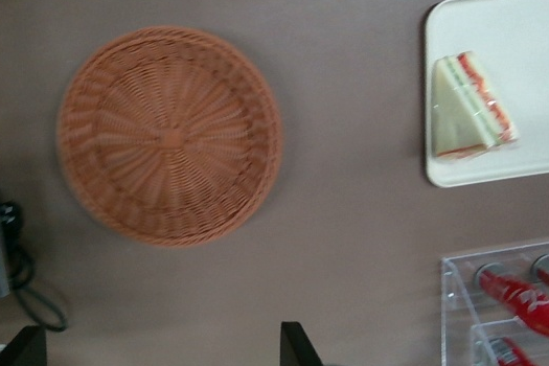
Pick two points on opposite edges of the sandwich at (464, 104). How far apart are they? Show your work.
Actual size ≈ 13.9 cm
Edges: (452, 56), (477, 153)
Size in the image = √((477 − 452)² + (153 − 56)²) = 100 px
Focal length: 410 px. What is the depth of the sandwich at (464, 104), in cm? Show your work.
Distance from the camera = focal length × actual size / size in the image = 410 × 13.9 / 100 = 57.0 cm
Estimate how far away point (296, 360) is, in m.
0.123
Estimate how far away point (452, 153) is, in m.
0.572
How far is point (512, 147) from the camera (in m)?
0.597
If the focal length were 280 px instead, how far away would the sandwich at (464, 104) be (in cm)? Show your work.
Distance from the camera = focal length × actual size / size in the image = 280 × 13.9 / 100 = 38.9 cm
